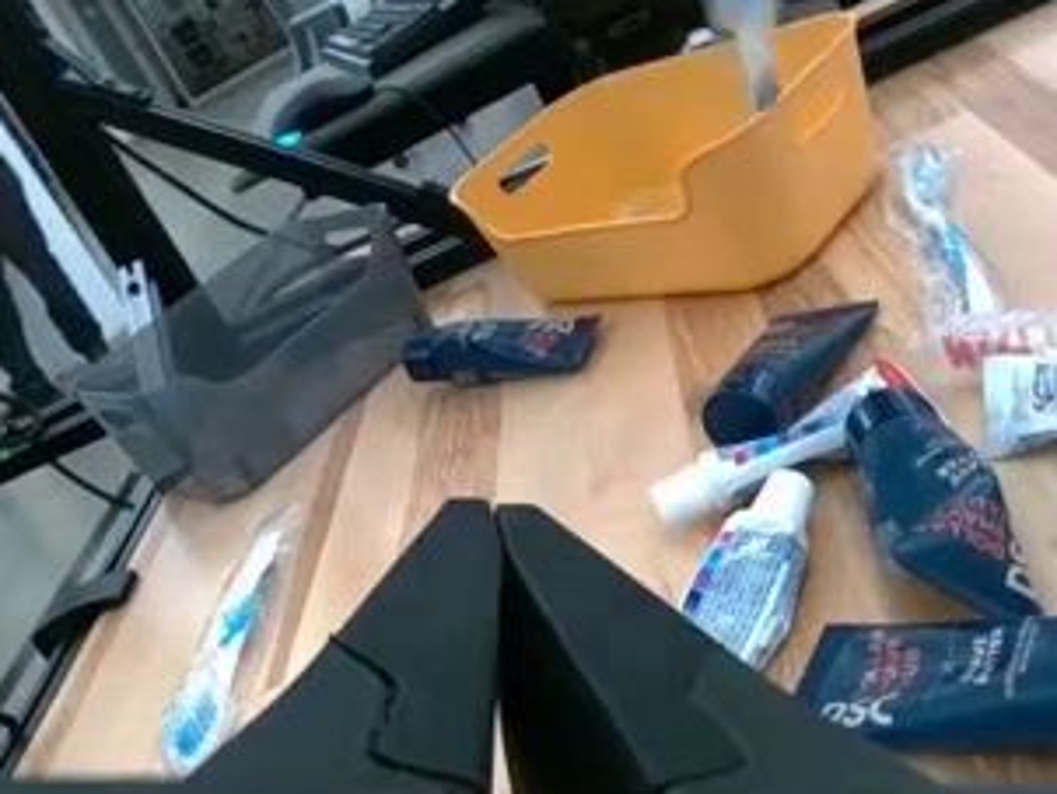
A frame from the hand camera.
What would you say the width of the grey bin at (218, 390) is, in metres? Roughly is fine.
0.20 m.
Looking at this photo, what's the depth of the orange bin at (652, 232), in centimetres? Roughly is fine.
54 cm.
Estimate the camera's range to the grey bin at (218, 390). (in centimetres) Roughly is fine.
63 cm.
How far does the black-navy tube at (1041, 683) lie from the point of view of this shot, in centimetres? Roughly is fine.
25 cm.
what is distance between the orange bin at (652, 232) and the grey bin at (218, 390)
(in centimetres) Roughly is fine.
25 cm.
